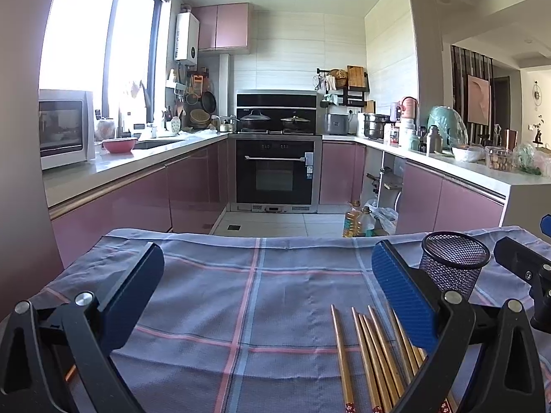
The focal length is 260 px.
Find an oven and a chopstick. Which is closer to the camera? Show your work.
Oven: at (276, 167), depth ≈ 247.5 cm
Chopstick: at (337, 328), depth ≈ 22.3 cm
Compare the depths: 22.3 < 247.5
Answer: chopstick
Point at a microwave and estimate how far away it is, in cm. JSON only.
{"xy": [65, 111], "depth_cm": 61.0}
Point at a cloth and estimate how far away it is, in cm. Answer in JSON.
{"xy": [227, 356], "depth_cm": 18.6}
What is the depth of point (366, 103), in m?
2.790
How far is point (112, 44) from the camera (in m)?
1.450
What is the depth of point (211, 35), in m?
2.520
